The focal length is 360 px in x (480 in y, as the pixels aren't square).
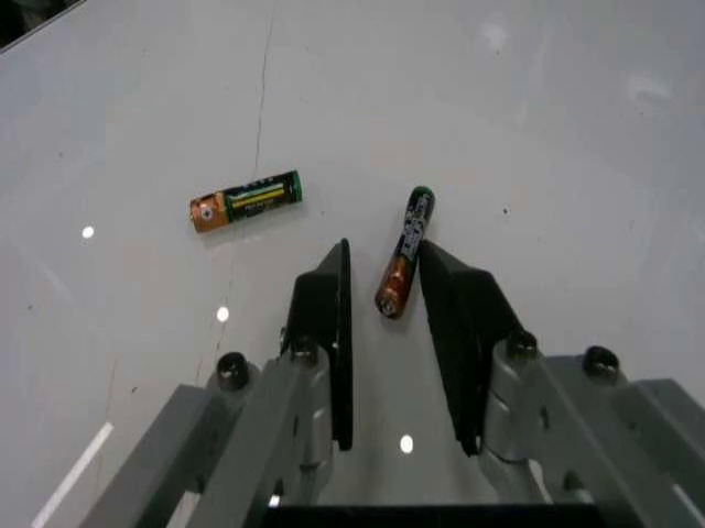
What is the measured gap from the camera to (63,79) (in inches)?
7.45

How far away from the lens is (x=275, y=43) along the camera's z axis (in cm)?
20.4

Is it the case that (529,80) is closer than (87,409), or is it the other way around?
(87,409)

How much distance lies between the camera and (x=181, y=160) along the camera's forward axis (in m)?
0.16

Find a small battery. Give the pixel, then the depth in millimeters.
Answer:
(403, 252), 129 millimeters

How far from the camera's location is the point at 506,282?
13.2 centimetres

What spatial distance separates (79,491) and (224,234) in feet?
0.25

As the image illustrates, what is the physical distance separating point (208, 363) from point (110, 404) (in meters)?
0.03

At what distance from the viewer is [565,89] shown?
0.18 m

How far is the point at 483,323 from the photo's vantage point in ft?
0.32

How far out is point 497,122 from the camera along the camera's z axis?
0.17 metres

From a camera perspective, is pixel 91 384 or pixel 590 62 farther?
pixel 590 62

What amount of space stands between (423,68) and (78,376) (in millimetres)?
185

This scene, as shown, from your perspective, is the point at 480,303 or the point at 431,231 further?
the point at 431,231

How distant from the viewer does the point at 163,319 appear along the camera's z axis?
0.413 ft

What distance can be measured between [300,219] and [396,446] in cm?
7.5

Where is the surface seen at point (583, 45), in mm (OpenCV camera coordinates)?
(137, -97, 203)

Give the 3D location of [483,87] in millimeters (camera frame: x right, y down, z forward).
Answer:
(71, -71, 185)
